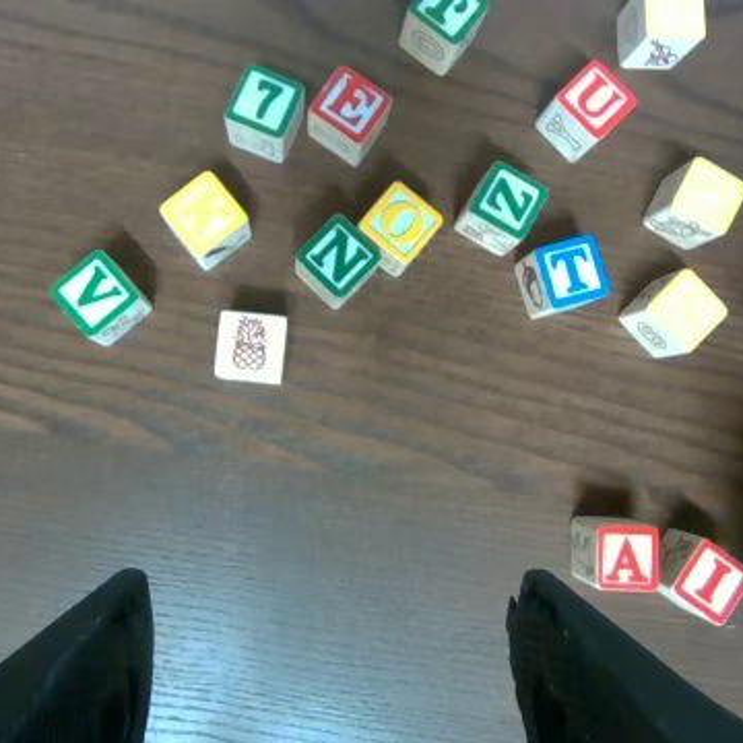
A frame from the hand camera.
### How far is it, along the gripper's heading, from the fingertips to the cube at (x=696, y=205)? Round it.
About 25 centimetres.

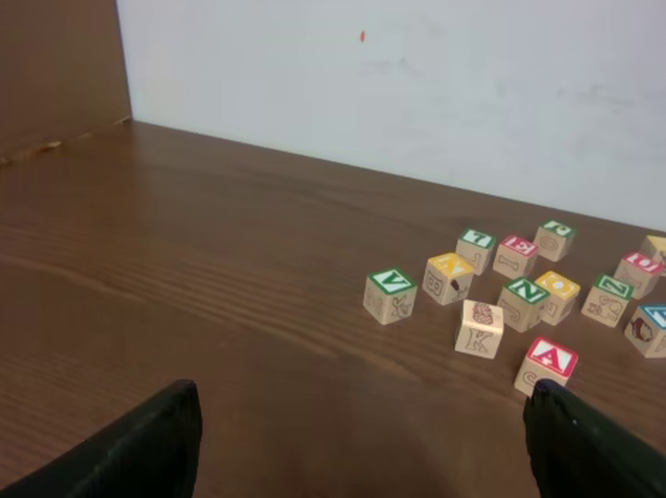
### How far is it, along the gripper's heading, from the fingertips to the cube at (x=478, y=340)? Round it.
About 20 centimetres.

